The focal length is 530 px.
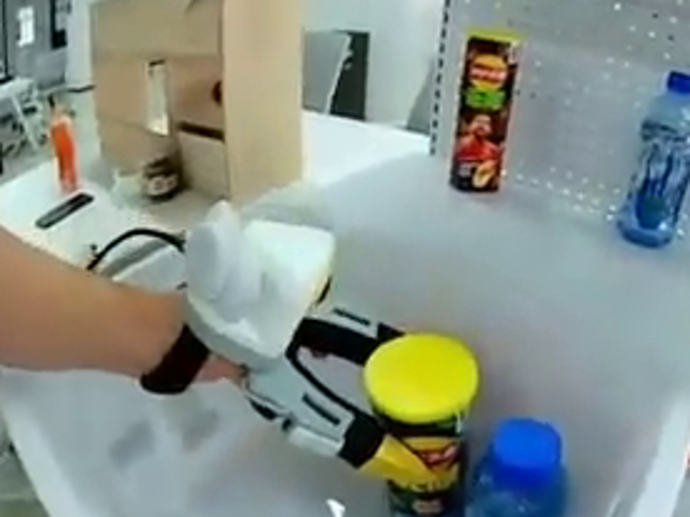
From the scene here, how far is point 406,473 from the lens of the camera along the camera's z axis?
30.8cm

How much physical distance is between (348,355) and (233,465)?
24.0 centimetres

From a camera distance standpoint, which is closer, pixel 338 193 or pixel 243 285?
pixel 243 285

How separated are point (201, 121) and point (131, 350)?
33.11 inches

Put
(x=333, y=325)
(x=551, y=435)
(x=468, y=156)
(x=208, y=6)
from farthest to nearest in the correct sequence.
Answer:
(x=208, y=6), (x=468, y=156), (x=333, y=325), (x=551, y=435)

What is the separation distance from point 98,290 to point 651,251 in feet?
1.80

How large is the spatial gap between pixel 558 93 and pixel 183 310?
1.847 feet

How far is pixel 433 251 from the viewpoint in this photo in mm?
541

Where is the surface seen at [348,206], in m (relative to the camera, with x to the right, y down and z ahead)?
(0.003, -0.063, 0.643)

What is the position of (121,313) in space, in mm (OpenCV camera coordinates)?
(-143, 28, 311)

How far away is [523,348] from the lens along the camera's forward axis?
0.34 m

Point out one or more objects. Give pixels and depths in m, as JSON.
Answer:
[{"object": "white basket", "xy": [181, 485], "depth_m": 0.475}]

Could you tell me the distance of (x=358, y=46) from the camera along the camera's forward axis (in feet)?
9.96

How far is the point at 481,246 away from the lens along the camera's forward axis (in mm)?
548

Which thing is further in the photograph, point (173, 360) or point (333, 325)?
point (333, 325)

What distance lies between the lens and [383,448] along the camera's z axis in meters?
0.30

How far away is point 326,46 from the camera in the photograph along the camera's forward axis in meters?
1.76

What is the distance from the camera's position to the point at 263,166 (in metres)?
1.10
